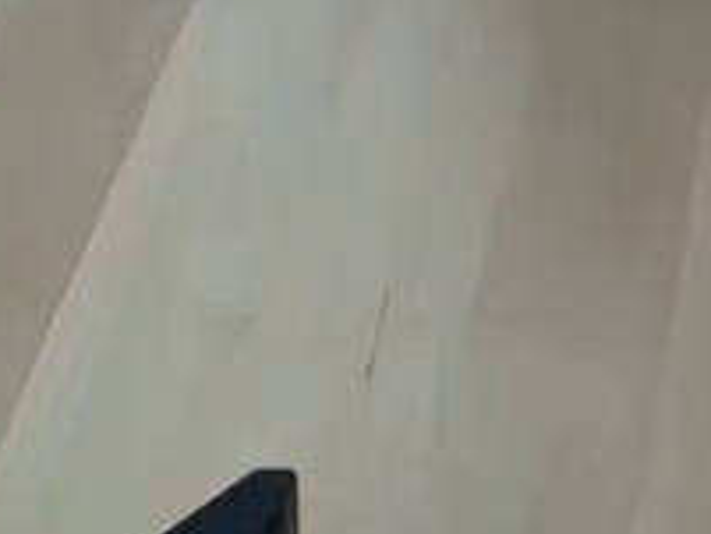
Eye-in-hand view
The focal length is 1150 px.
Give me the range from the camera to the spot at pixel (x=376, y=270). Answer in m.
0.274
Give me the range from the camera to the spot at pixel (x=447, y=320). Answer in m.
0.269
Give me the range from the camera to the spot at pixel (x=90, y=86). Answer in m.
0.299
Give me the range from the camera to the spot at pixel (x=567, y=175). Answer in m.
0.288
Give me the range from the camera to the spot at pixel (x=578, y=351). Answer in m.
0.265
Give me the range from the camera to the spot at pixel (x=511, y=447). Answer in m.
0.254
